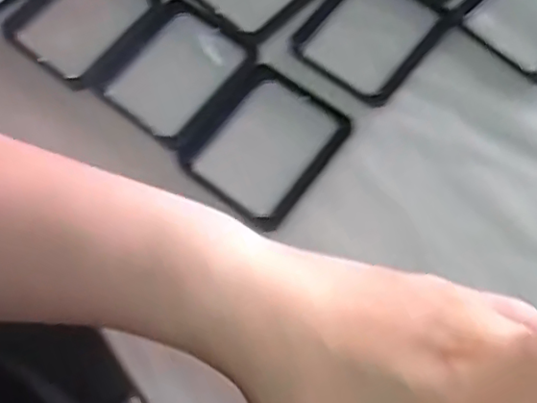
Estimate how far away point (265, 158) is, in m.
0.33
